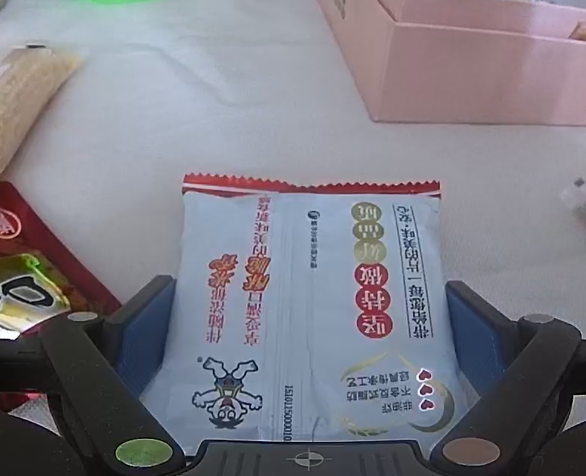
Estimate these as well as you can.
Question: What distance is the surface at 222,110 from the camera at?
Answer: Looks like 24.2 centimeters.

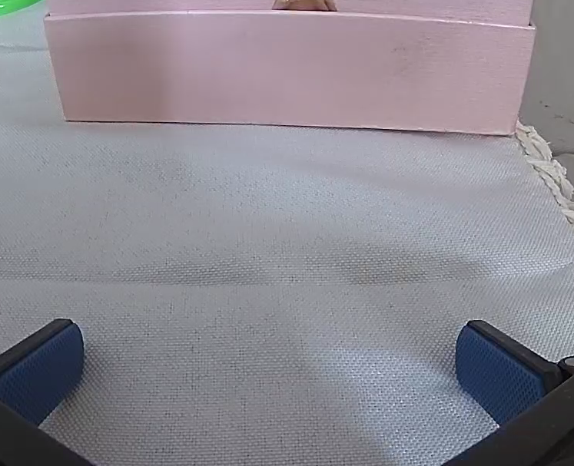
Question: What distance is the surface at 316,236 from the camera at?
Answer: Looks like 18.5 centimeters.

